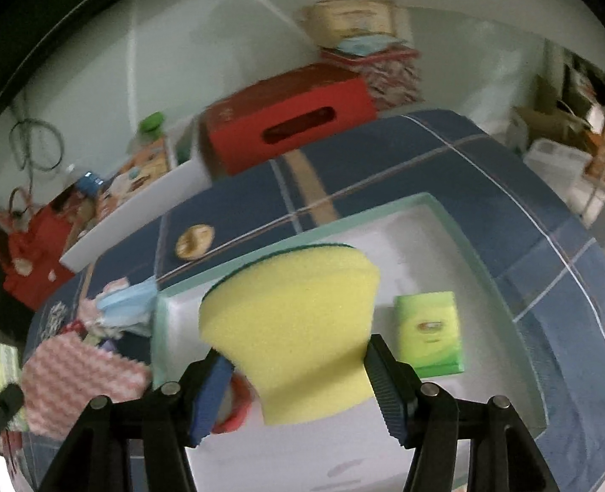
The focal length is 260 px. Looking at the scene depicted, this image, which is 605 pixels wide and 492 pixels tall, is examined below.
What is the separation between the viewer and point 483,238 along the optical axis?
210 mm

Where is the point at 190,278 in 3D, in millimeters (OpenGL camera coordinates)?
(-113, -31, -245)

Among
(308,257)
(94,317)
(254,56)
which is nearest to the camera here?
(308,257)

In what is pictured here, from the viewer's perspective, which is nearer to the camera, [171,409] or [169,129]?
[171,409]

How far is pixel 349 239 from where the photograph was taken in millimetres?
251

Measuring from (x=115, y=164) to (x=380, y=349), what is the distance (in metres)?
0.836

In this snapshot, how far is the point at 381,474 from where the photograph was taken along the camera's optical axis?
0.127 meters

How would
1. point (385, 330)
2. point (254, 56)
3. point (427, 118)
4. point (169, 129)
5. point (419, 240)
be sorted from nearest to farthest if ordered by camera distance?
point (385, 330), point (419, 240), point (427, 118), point (254, 56), point (169, 129)

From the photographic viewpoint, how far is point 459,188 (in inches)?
10.02

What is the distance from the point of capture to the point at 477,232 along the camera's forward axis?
0.216 meters

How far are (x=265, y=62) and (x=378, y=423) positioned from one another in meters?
0.774

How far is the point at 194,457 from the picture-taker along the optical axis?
0.528 feet

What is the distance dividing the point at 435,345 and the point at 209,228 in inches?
10.92

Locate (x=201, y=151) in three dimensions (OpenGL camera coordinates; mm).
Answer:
(-208, 200, -491)

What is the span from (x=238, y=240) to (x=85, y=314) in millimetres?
256

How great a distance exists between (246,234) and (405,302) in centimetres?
19.9

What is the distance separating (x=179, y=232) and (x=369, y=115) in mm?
430

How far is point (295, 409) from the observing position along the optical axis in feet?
0.381

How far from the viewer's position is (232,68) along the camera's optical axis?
560 mm

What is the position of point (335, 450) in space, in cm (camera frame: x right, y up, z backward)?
(2.5, -14.9, -14.8)

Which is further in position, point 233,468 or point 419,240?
point 419,240

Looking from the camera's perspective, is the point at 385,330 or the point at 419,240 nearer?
the point at 385,330

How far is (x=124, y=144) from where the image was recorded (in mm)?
585
